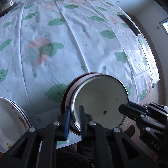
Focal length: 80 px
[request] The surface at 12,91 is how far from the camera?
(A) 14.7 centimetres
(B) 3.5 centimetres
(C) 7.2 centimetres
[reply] (A) 14.7 centimetres
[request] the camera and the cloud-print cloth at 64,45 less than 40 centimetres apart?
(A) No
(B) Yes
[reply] (B) Yes
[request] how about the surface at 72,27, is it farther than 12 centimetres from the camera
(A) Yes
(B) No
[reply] (A) Yes
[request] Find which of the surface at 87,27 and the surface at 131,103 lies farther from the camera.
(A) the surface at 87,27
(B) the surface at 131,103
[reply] (A) the surface at 87,27
